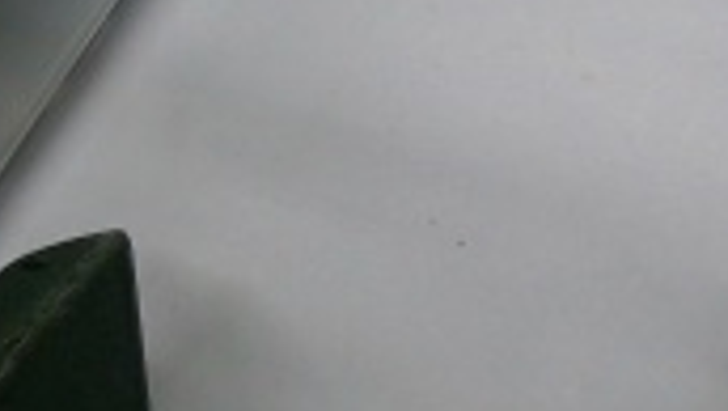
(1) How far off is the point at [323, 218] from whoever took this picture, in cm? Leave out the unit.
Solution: 11.5
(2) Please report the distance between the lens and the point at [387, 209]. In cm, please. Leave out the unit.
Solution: 11.5
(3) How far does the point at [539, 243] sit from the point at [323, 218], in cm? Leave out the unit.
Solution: 2.7
